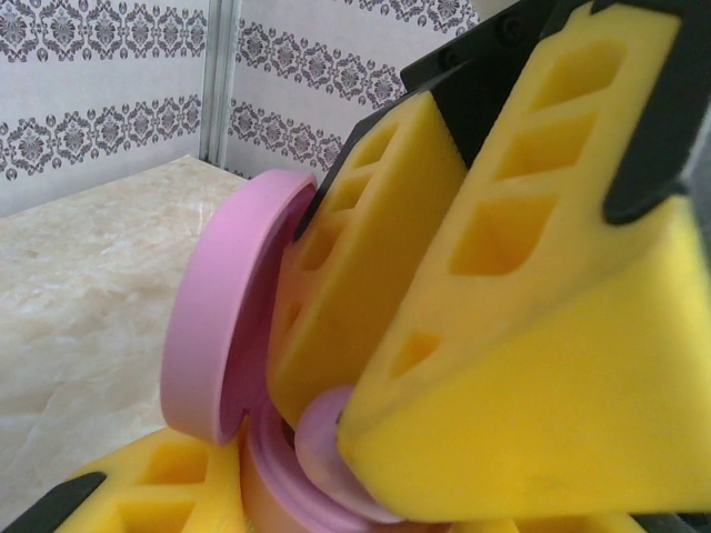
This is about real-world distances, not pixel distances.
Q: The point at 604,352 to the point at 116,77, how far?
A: Around 0.720 m.
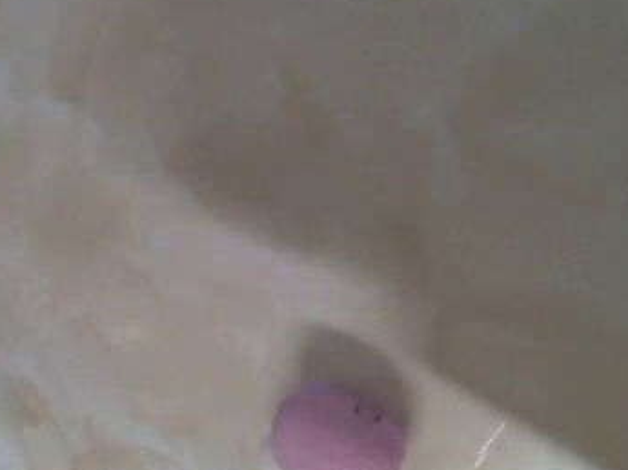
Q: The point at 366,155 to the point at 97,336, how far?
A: Around 0.074 m.
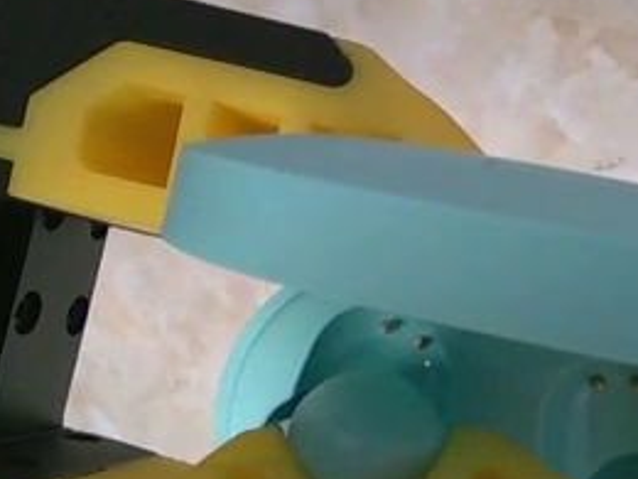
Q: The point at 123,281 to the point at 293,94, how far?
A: Around 0.316 m.
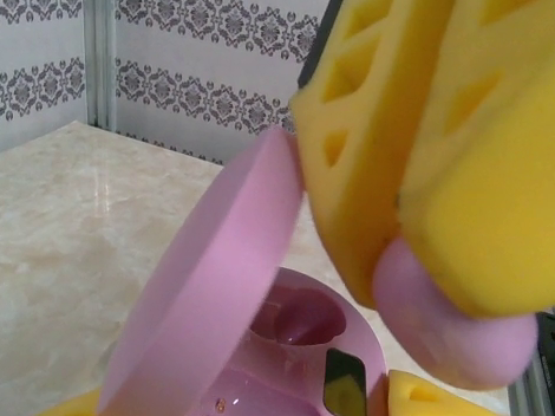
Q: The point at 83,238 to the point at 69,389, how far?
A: Around 0.212 m.
